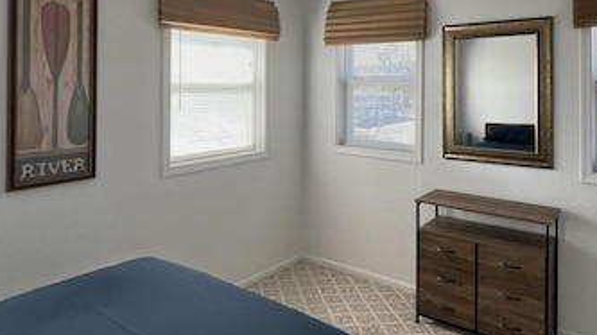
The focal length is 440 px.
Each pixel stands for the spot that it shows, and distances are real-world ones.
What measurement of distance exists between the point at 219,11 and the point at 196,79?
1.76 ft

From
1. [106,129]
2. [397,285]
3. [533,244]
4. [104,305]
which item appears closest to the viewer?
[104,305]

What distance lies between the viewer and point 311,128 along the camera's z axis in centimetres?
410

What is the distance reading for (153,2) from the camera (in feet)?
10.1

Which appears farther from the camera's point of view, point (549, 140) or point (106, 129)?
point (106, 129)

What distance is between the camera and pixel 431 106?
3.18 m

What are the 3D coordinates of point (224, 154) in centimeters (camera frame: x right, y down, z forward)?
(-53, -11, 367)

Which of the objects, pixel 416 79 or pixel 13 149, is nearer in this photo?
pixel 13 149

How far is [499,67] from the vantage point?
2.75m

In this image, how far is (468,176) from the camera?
118 inches

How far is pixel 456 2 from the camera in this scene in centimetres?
292

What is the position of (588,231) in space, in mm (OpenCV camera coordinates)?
(1799, 409, 2426)

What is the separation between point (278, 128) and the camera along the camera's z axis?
3.97 metres

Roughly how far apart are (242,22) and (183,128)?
0.91 metres

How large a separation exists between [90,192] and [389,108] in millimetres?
2134

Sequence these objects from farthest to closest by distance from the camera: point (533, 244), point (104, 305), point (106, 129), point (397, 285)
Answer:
point (397, 285)
point (106, 129)
point (533, 244)
point (104, 305)

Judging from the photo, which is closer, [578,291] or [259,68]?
[578,291]

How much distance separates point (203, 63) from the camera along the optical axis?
3503mm

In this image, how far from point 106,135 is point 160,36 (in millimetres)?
739

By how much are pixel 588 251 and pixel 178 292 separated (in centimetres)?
231

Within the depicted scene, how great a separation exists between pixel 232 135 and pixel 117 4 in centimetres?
124

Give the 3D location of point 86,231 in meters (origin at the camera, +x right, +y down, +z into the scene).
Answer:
(-1.19, 0.37, 2.98)

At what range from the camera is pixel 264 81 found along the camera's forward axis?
3814 mm
